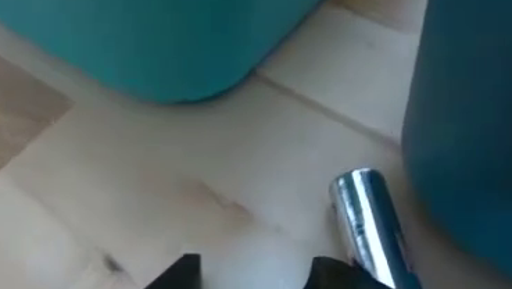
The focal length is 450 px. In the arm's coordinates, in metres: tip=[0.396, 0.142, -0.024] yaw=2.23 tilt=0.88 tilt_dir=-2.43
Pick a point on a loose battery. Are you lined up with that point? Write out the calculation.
Loose battery: at (373, 235)
Where the gripper would land, going straight down: (256, 276)
Offset right in the image ≈ 0.021 m
Offset up in the image ≈ -0.002 m
Image right, in the arm's axes = (cos(yaw), sin(yaw)) = (cos(2.23), sin(2.23)) = (-0.612, 0.790)
Image up, in the arm's axes = (-sin(yaw), cos(yaw)) = (-0.790, -0.612)
Move = offset right × image right + offset up × image up = 0.021 × (-0.612, 0.790) + (-0.002) × (-0.790, -0.612) = (-0.011, 0.018) m
New position = tip + move = (0.396, 0.142) + (-0.011, 0.018) = (0.385, 0.160) m
Distance to move = √((-0.011)² + 0.018²) = 0.021 m
Lined up (within 0.02 m)? 0.021 ≥ 0.02, so no
